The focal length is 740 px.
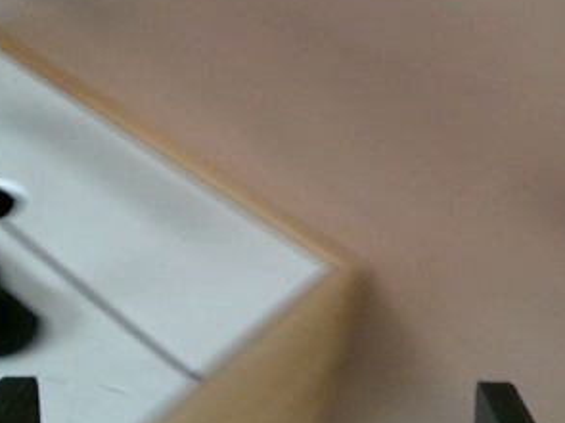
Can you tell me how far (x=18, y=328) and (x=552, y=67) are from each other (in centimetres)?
24.8

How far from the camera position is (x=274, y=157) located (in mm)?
401

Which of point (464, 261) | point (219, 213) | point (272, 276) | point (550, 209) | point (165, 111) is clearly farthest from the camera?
point (165, 111)

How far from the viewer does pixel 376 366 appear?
1.395 feet

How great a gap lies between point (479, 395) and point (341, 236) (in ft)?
0.825

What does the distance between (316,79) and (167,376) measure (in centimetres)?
15.2

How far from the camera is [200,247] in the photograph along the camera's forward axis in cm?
39.4

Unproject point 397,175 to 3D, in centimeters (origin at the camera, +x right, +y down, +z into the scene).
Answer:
(5.5, -1.8, 35.2)

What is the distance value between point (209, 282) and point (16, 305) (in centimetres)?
9.0

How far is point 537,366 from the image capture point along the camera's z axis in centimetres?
35.0

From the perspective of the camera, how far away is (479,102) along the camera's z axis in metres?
0.305

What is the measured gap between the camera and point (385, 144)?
348 millimetres

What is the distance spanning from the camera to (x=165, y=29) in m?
0.412

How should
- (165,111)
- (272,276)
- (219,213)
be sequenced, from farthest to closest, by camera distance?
(165,111), (219,213), (272,276)

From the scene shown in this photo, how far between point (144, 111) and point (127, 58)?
35 millimetres

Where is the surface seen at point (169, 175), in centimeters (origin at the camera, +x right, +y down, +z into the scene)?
(-6.6, -2.2, 43.9)

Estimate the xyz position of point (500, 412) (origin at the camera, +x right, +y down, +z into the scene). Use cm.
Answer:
(3.9, 3.6, 13.6)

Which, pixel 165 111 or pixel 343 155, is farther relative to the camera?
pixel 165 111

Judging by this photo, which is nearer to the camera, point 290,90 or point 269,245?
point 290,90

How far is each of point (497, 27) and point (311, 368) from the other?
0.222 meters

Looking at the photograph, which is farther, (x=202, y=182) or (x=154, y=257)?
(x=202, y=182)

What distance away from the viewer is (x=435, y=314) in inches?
14.86

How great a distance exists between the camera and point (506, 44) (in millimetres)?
285
